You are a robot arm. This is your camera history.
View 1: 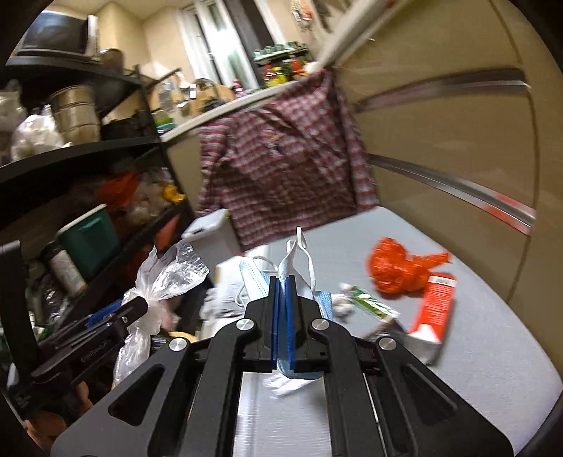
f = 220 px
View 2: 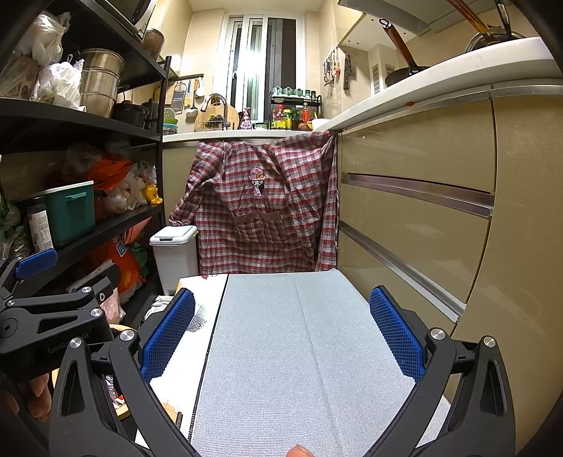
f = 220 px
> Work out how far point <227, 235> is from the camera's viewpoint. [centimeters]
113 cm
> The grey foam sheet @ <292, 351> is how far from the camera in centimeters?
35 cm
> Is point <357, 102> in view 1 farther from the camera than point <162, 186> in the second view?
no
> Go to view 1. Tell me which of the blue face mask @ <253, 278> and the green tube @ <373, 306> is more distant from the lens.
the green tube
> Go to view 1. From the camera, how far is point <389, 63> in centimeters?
30 cm
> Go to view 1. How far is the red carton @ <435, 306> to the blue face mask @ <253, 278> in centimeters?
22 cm
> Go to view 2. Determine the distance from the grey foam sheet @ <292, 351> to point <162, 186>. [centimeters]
103 cm
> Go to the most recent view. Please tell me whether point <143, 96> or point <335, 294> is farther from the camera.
point <143, 96>
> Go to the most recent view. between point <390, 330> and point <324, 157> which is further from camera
point <324, 157>
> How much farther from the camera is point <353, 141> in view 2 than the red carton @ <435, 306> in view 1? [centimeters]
43 cm
